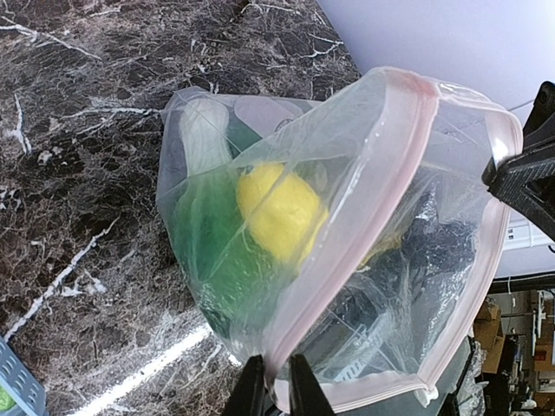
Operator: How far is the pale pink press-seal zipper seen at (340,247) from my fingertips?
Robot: 5.0 cm
